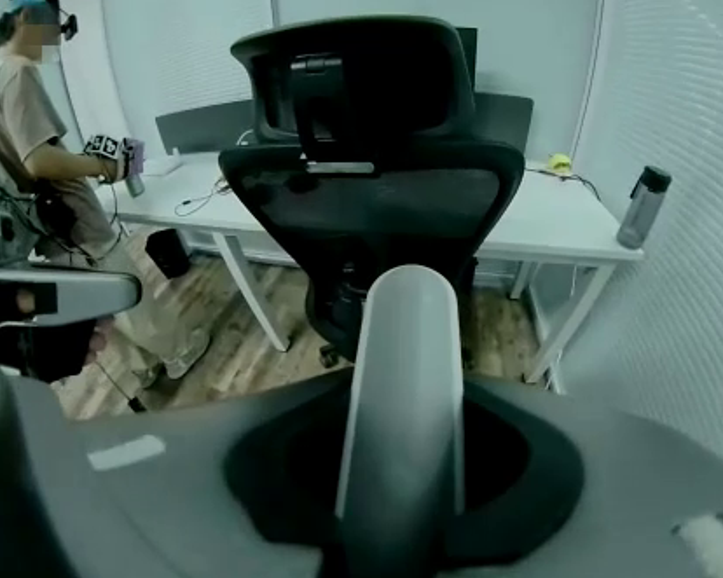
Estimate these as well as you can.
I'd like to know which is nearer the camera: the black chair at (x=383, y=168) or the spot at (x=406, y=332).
the spot at (x=406, y=332)
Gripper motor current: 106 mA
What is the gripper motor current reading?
The gripper motor current is 106 mA.
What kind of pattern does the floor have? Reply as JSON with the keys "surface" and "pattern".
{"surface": "floor", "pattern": "wood grain planks"}
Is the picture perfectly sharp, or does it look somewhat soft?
The picture looks somewhat soft and lacks fine detail.
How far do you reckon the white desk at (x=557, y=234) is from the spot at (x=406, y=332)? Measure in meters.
0.621 meters
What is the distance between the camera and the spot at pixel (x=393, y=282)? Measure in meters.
0.112 meters
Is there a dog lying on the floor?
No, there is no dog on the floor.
